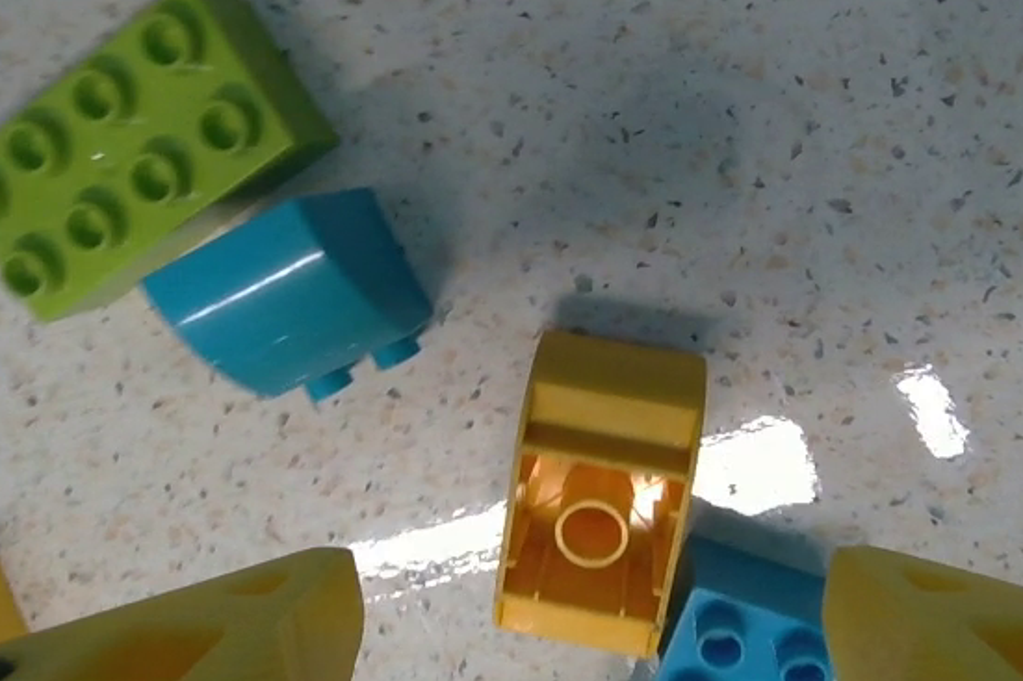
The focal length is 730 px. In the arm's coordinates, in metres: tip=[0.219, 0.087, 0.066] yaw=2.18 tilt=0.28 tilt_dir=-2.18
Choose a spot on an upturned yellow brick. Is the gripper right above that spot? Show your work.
Upturned yellow brick: at (600, 494)
Going straight down, the gripper lands at: (609, 475)
Gap right in the picture ≈ -0.002 m
Gap up in the picture ≈ -0.005 m
Picture right, in the arm's axes = (cos(yaw), sin(yaw)) = (cos(2.18), sin(2.18)) = (-0.572, 0.820)
Picture up, in the arm's axes = (-sin(yaw), cos(yaw)) = (-0.820, -0.572)
Move = gap right * picture right + gap up * picture up = -0.002 * (-0.572, 0.820) + (-0.005) * (-0.820, -0.572) = (0.005, 0.001) m
Target = tip + move = (0.219, 0.087) + (0.005, 0.001) = (0.224, 0.088) m
Distance to move = sqrt(0.005^2 + 0.001^2) = 0.005 m
Lined up (within 0.02 m)? 0.005 < 0.02, so yes
